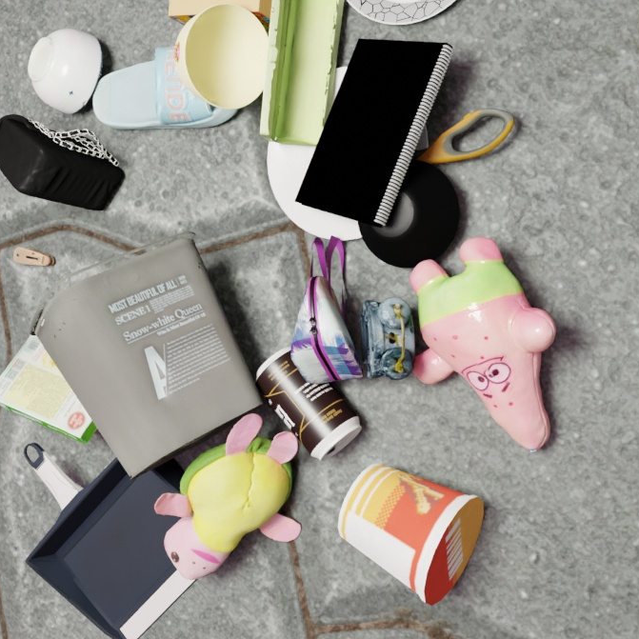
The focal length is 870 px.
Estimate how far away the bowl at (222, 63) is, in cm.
103.4
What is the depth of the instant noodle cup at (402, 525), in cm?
96.2
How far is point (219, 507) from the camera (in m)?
1.000
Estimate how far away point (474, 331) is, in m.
0.891
